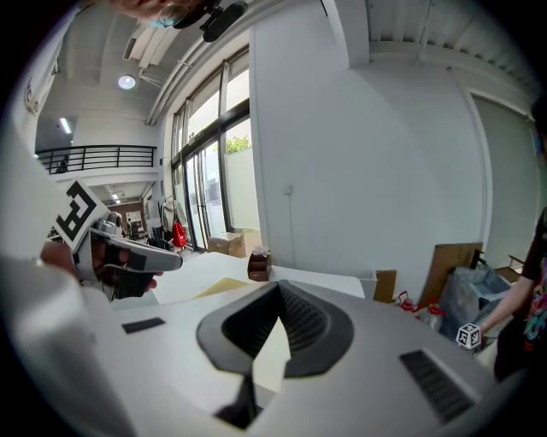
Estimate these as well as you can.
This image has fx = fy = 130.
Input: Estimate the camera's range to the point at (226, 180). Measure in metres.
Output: Around 2.07 metres
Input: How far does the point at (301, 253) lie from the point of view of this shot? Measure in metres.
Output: Around 1.23 metres
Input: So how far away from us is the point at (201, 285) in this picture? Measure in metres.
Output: Around 0.58 metres
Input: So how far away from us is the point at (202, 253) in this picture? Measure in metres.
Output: Around 2.84 metres
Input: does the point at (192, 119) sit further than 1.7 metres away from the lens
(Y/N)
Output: Y
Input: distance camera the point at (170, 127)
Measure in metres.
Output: Around 3.04 metres
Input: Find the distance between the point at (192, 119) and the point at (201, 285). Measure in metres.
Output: Around 3.96 metres
